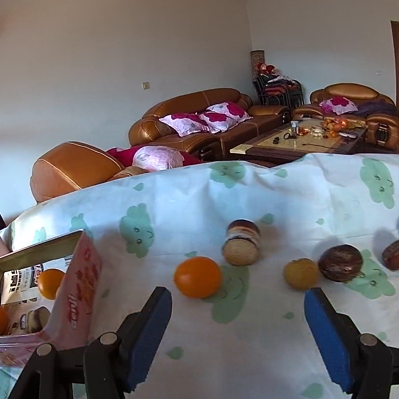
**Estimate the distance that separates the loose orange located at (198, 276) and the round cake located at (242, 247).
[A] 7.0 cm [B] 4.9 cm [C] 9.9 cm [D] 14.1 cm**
B

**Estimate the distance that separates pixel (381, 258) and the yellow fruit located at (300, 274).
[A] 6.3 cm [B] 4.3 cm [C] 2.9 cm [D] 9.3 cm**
D

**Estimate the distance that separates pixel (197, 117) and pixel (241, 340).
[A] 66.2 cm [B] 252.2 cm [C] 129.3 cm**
B

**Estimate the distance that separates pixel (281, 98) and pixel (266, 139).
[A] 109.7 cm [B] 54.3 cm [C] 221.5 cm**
C

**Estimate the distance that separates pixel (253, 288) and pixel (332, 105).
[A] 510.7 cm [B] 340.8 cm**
B

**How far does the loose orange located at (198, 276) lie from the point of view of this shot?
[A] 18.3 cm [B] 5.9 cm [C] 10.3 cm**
A

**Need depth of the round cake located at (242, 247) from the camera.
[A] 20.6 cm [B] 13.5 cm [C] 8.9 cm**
A

